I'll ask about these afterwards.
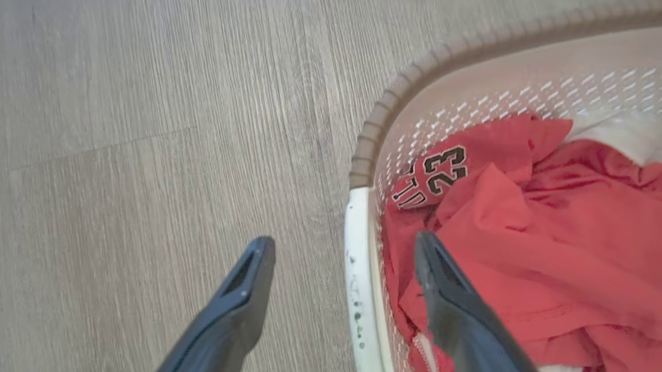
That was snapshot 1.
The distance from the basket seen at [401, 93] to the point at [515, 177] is 125 millimetres.
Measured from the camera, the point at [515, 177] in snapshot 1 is 243 millimetres away.
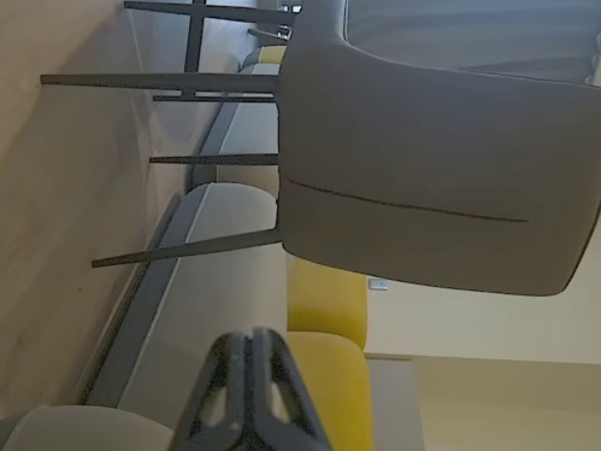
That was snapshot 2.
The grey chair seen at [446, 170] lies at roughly 1009 millimetres from the camera.
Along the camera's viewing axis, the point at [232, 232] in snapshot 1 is 324 millimetres out.
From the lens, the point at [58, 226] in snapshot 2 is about 1067 millimetres away.
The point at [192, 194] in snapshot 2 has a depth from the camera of 1847 millimetres.
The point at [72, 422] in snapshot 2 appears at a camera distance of 715 millimetres.
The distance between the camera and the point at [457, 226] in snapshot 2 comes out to 1047 millimetres.
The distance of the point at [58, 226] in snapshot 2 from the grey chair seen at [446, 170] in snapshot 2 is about 701 millimetres.
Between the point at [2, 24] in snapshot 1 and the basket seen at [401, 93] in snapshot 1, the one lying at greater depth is the point at [2, 24] in snapshot 1.
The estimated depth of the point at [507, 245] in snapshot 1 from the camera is 220 millimetres.
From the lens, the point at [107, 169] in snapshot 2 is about 1309 millimetres away.
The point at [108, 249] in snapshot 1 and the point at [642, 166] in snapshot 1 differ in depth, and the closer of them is the point at [642, 166] in snapshot 1.
